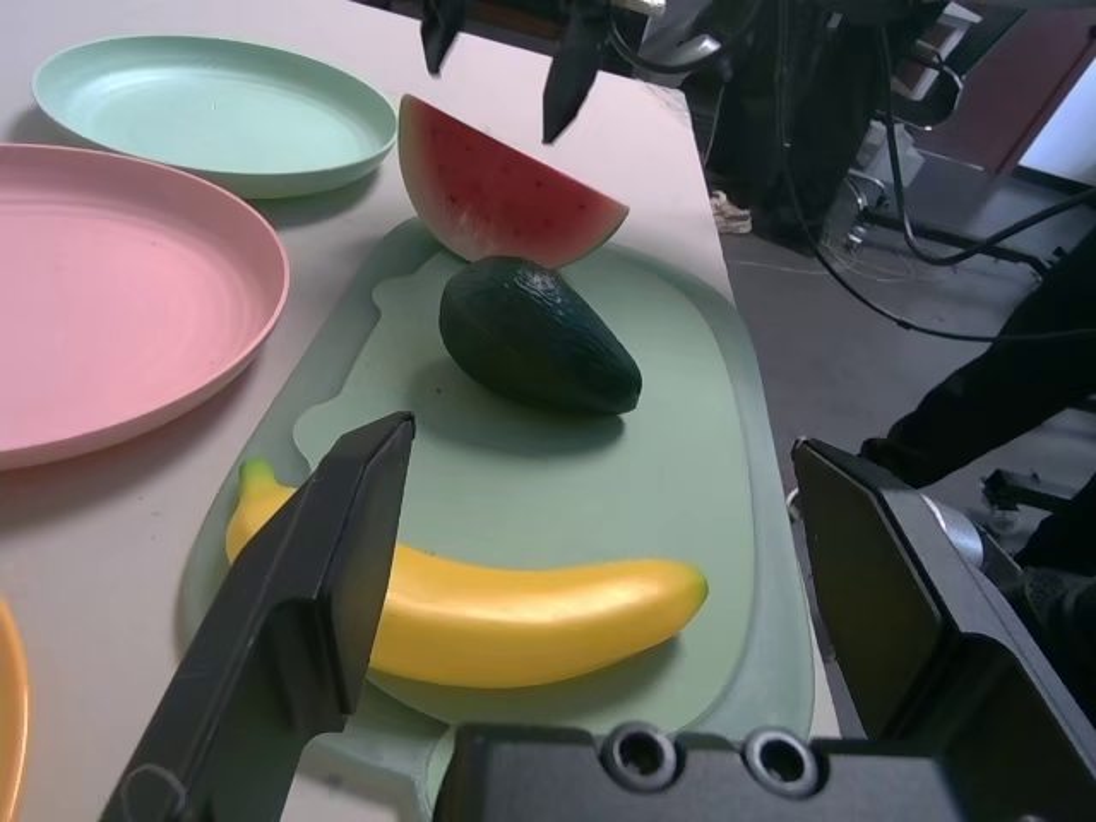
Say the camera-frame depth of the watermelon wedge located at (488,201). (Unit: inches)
About 12.7 inches from the camera.
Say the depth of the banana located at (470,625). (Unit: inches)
About 7.2 inches from the camera.
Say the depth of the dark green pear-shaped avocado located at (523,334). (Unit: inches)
About 10.4 inches from the camera.
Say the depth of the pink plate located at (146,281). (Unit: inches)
About 11.5 inches from the camera.
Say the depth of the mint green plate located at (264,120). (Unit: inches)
About 16.6 inches from the camera.
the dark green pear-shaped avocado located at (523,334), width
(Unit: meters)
Best guess: 0.052 meters.
